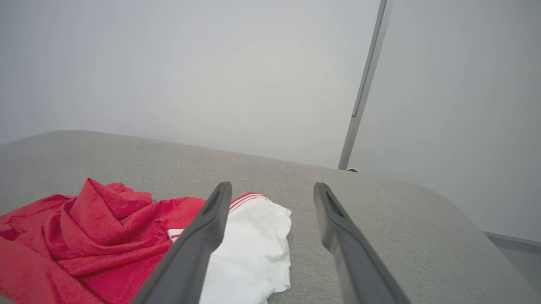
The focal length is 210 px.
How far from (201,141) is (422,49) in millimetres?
726

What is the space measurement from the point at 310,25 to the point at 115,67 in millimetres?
661

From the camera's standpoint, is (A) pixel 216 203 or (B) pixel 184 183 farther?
(B) pixel 184 183

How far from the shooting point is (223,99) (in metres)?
0.676

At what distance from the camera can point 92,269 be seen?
7.79 inches

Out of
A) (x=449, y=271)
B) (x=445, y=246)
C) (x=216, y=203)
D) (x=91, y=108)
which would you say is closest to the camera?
(x=216, y=203)

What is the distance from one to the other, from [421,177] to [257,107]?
583 millimetres

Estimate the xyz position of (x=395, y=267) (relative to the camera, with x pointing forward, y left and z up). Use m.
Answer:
(0.252, -0.156, -0.143)

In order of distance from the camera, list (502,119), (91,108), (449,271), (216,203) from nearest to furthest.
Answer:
(216,203) → (449,271) → (502,119) → (91,108)

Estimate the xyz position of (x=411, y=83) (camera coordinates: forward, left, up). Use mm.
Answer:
(574, -397, 192)

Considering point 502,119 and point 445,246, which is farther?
point 502,119

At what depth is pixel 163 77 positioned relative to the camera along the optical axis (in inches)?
26.85

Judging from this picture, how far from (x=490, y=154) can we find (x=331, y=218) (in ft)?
2.681

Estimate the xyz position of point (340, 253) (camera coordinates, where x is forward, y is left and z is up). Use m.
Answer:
(0.072, -0.025, -0.035)

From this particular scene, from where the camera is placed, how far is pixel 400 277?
24.0cm

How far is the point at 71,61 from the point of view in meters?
0.722

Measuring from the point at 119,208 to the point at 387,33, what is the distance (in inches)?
27.07

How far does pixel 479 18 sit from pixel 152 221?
0.812 m

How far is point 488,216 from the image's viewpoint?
0.676m

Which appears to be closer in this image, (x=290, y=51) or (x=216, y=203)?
(x=216, y=203)

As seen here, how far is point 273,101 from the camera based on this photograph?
0.650 meters

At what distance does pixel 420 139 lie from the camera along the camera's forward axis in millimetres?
628

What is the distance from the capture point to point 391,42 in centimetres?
54.4
